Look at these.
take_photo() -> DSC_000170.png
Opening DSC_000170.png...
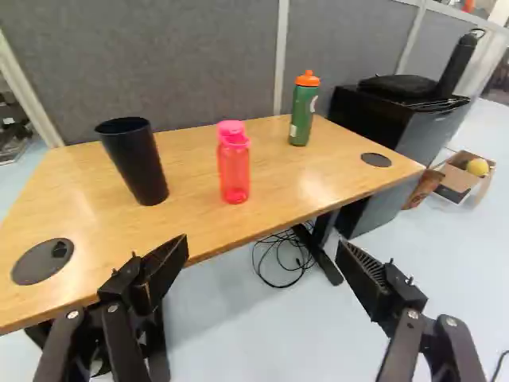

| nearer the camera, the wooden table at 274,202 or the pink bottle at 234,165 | pink bottle |
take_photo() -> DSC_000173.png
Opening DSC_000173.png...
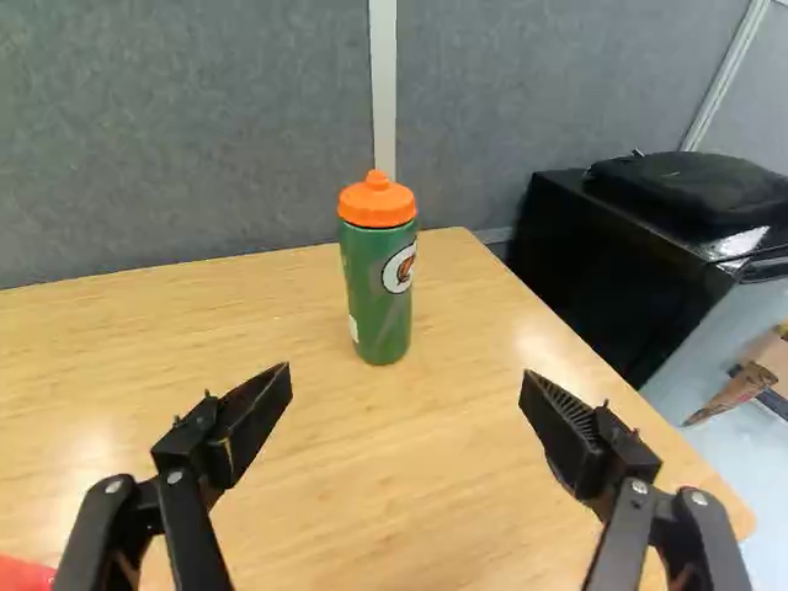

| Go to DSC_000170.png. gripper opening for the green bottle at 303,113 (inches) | 2.8 |
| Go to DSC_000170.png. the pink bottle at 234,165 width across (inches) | 2.5 |
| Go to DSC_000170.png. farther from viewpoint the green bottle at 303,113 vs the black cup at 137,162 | green bottle |
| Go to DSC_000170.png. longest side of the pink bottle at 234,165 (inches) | 6.9 |
